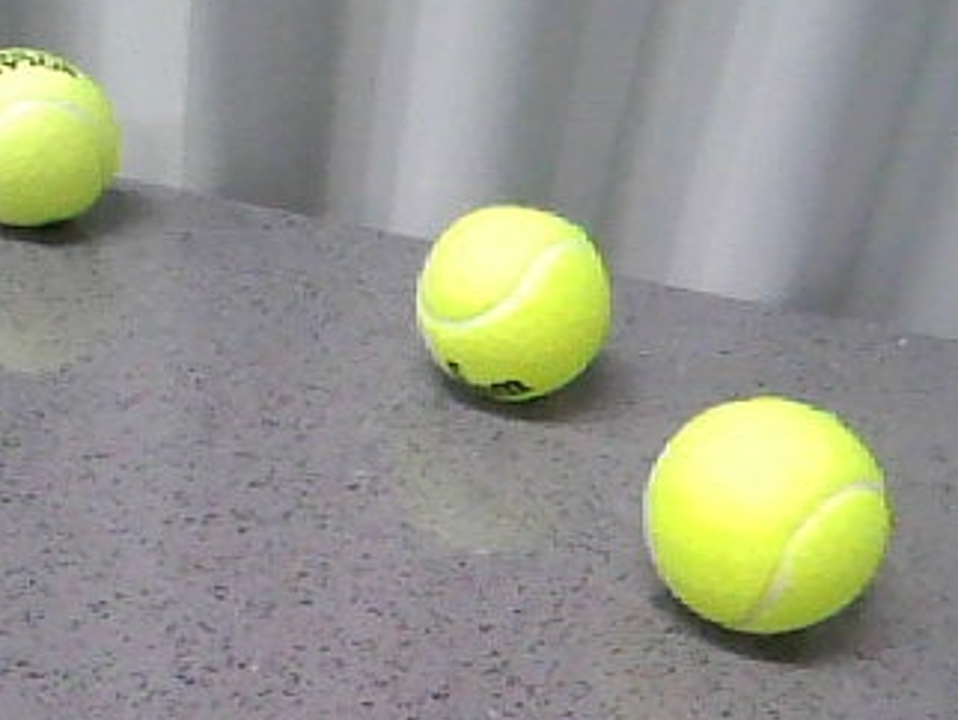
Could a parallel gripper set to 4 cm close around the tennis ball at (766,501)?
No
